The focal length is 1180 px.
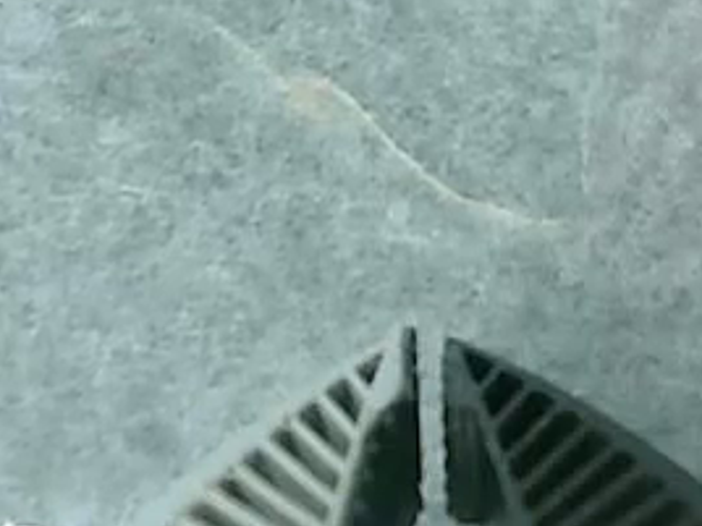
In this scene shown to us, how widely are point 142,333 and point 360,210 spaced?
0.031m

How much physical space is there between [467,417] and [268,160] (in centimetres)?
5.2

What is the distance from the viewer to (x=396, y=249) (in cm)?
15.0

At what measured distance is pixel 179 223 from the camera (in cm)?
15.5

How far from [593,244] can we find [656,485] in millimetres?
50

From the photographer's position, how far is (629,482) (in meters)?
0.102

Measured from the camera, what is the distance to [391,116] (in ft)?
0.503

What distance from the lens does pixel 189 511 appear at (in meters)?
0.103

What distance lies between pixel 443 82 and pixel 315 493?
6.6 cm

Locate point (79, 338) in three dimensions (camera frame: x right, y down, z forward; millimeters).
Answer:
(-33, 9, 155)

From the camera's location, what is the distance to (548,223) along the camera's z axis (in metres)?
0.147

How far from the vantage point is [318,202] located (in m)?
0.153

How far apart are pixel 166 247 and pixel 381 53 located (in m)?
0.037

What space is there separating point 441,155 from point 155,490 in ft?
0.175

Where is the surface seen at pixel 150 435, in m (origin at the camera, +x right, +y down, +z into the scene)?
(-0.024, 0.021, 0.151)

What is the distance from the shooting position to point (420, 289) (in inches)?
5.86

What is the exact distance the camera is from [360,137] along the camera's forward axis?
153mm

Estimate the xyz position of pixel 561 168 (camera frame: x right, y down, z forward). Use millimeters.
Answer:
(27, -12, 148)
